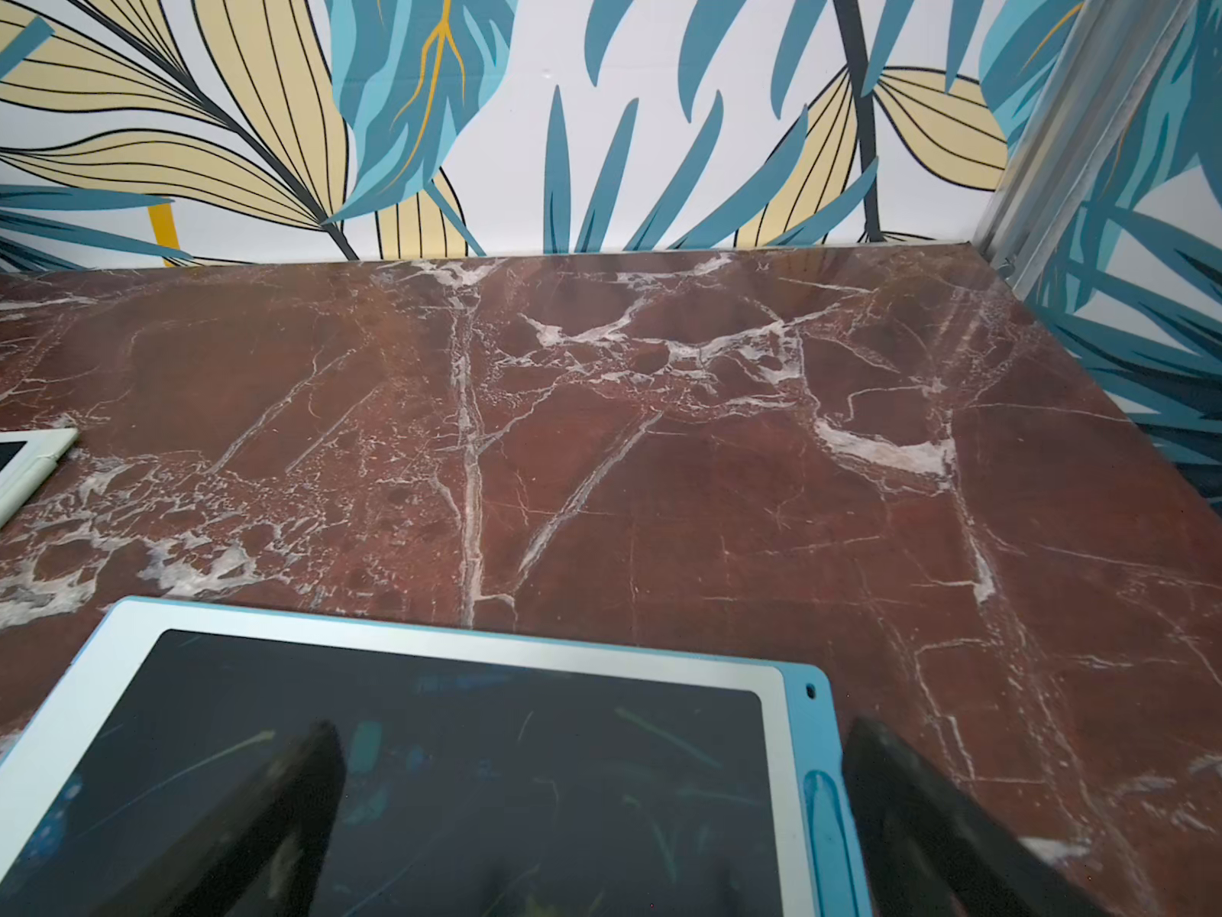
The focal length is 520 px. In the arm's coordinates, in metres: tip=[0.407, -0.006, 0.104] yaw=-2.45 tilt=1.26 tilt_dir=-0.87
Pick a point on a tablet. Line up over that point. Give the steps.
Tablet: pixel (558, 778)
Going straight down, the gripper lands at: (602, 849)
Offset right in the picture: about -0.015 m
Offset up in the picture: about 0.018 m
Picture right, in the arm's axes = (cos(yaw), sin(yaw)) = (cos(-2.45), sin(-2.45)) = (-0.770, -0.638)
Picture up, in the arm's axes = (-sin(yaw), cos(yaw)) = (0.638, -0.770)
Move = offset right * picture right + offset up * picture up = -0.015 * (-0.770, -0.638) + 0.018 * (0.638, -0.770) = (0.023, -0.004) m
Target = tip + move = (0.407, -0.006) + (0.023, -0.004) = (0.430, -0.010) m
Length of the move = sqrt(0.023^2 + (-0.004)^2) = 0.023 m
Lined up before moving (within 0.02 m)? 0.023 >= 0.02, so no
